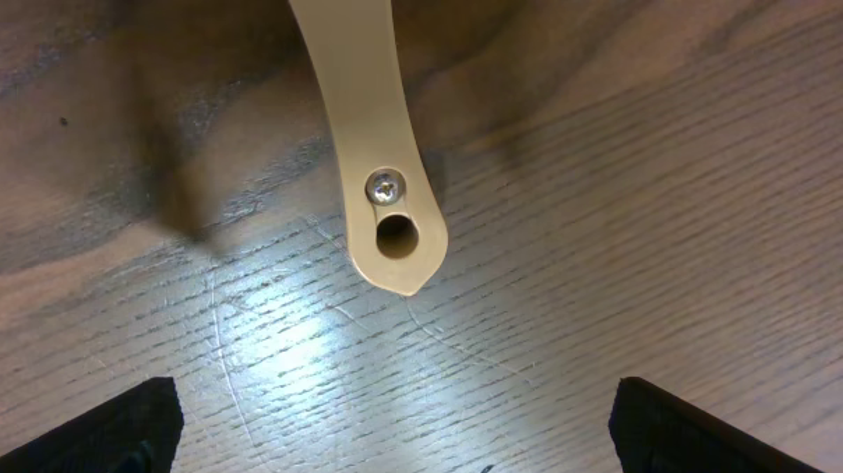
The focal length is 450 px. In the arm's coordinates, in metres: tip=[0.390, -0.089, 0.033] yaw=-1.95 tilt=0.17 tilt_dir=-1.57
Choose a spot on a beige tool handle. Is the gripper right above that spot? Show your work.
Beige tool handle: pixel (398, 237)
Going straight down, the gripper lands at: (369, 314)
Offset right in the picture ≈ 0.006 m
Offset up in the picture ≈ 0.028 m
Picture right, in the arm's axes = (cos(yaw), sin(yaw)) = (cos(-1.95), sin(-1.95)) = (-0.370, -0.929)
Picture up, in the arm's axes = (-sin(yaw), cos(yaw)) = (0.929, -0.370)
Move = offset right × picture right + offset up × picture up = 0.006 × (-0.370, -0.929) + 0.028 × (0.929, -0.370) = (0.024, -0.016) m
Target = tip + move = (0.390, -0.089) + (0.024, -0.016) = (0.414, -0.105) m
Length of the move = √(0.024² + (-0.016)²) = 0.029 m
Lined up (within 0.02 m)? 0.029 ≥ 0.02, so no
